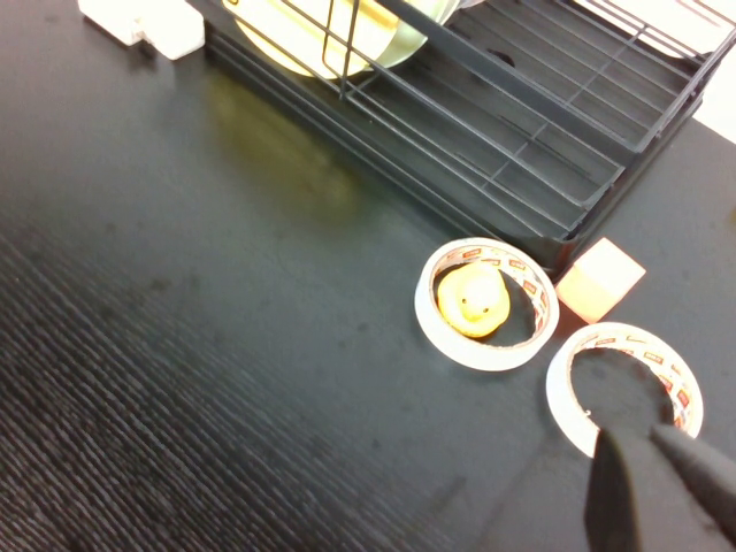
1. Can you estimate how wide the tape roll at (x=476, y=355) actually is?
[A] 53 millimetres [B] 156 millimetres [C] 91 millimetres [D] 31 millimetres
C
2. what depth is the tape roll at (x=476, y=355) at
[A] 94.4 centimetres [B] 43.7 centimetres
B
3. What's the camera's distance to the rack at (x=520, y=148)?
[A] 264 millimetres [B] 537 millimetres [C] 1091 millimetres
B
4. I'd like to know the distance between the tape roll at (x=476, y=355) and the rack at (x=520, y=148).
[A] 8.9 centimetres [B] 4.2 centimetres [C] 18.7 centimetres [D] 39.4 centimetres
C
